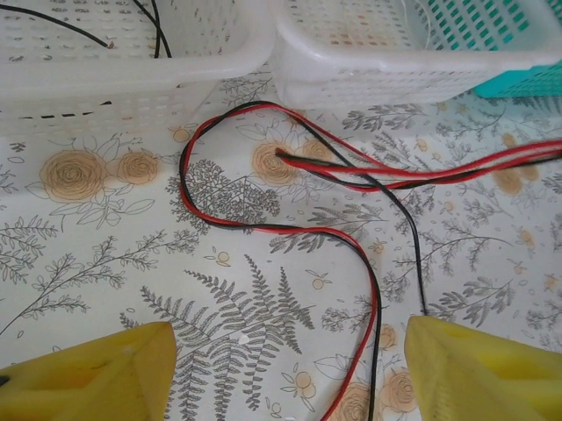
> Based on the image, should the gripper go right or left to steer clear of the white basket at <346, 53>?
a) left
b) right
a
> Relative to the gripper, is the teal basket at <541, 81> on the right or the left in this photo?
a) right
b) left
a
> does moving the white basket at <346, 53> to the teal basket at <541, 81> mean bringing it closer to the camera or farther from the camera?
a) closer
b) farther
b
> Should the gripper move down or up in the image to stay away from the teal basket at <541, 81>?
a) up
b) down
b
